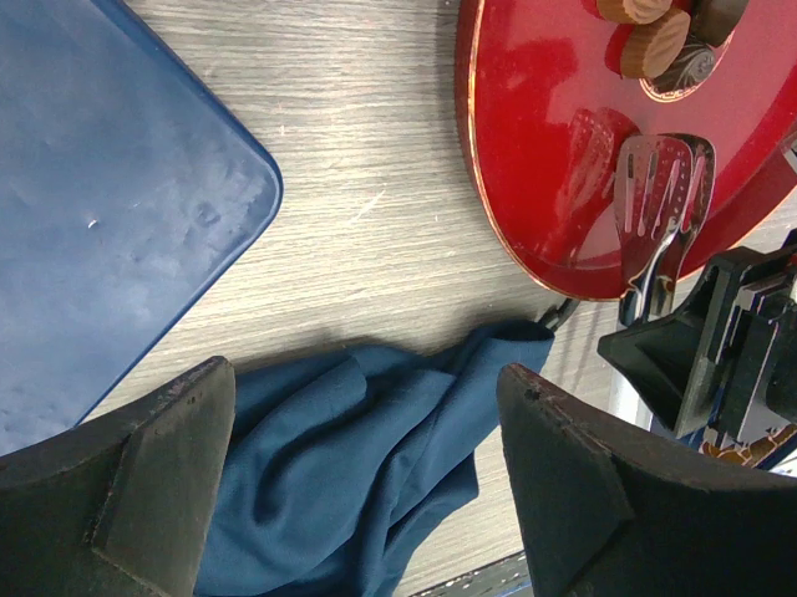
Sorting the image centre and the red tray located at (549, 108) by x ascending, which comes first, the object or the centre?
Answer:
The centre
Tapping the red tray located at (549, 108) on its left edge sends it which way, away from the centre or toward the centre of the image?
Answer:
Away from the centre
